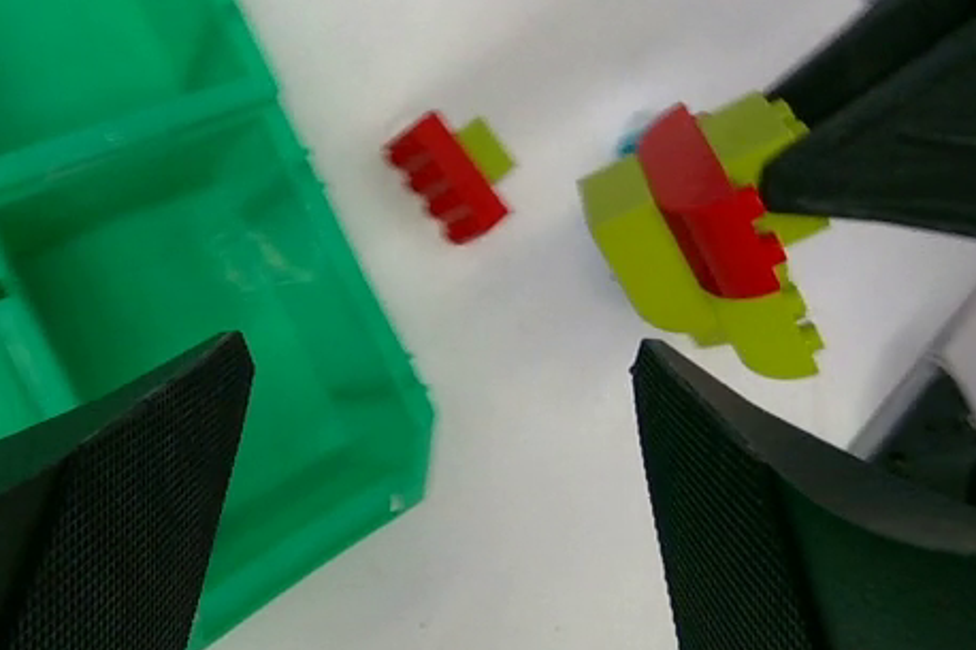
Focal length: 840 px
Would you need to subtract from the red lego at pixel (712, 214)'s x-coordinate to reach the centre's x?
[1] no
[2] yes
2

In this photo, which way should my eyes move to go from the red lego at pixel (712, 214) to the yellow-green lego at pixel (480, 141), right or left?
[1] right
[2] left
2

